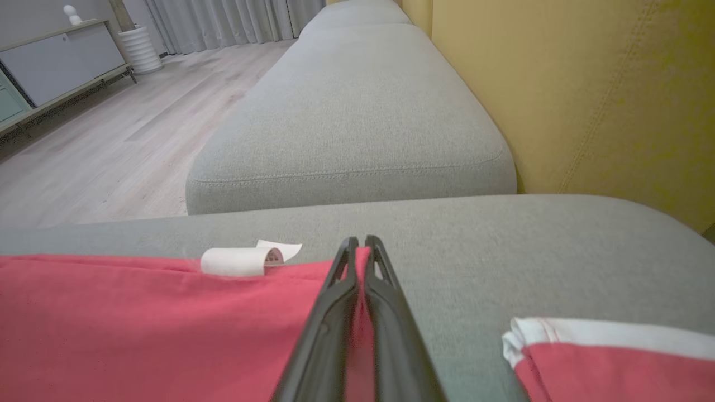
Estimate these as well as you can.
nearer to lens (the point at (81, 121) / the point at (179, 57)) ... point at (81, 121)
depth diff the point at (269, 152) - the point at (661, 368) (metres) ... 0.31
the point at (408, 117) z-depth (metres) ... 0.45
the point at (399, 90) distance to camera (metres) ... 0.54
dist the point at (81, 121) to the point at (179, 57) (metres) ... 1.63
